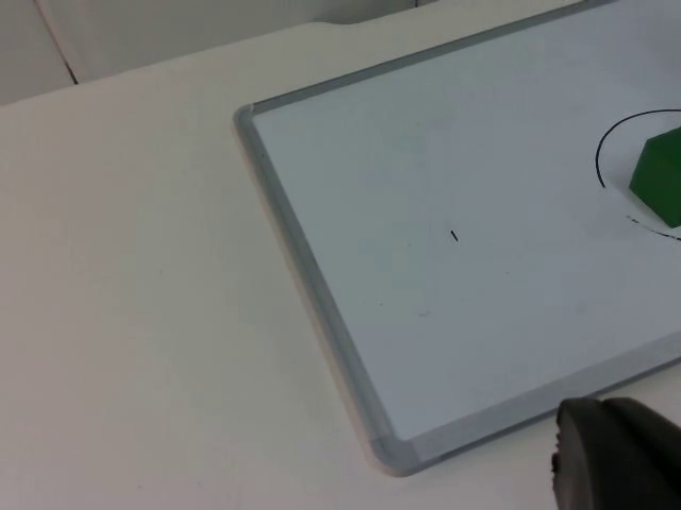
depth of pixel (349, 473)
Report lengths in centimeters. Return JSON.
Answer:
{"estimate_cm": 39.6}
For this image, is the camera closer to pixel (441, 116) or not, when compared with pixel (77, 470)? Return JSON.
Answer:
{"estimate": false}
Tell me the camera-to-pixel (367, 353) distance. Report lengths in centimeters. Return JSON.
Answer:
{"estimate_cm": 44.7}
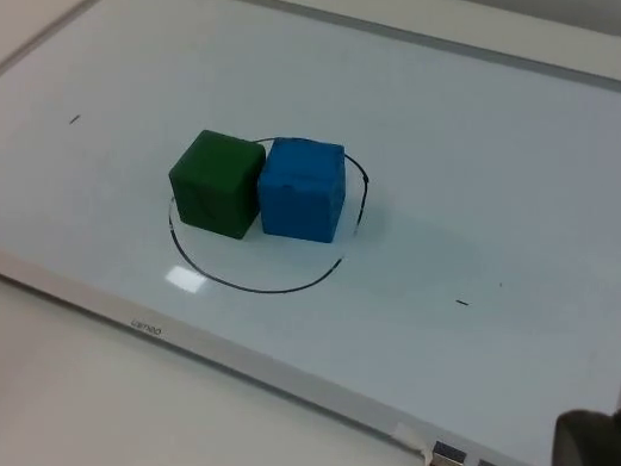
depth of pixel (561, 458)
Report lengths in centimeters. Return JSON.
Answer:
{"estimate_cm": 11.4}
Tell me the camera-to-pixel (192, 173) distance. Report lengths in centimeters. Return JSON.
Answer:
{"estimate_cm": 49.1}
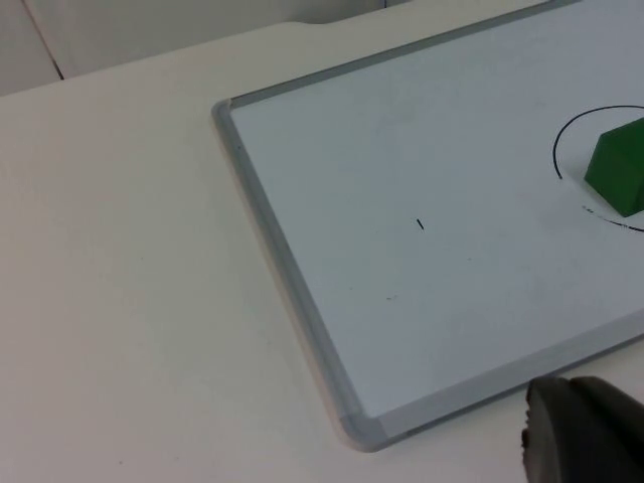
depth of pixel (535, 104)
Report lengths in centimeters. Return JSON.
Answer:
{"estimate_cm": 59.0}
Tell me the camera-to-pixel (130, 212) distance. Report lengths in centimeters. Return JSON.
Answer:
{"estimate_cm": 55.2}
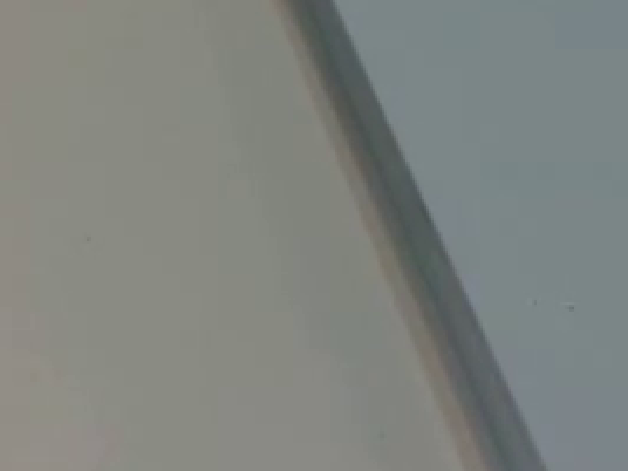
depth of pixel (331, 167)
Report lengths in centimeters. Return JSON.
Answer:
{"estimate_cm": 53.1}
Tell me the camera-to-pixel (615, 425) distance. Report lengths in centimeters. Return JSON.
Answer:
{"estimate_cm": 43.5}
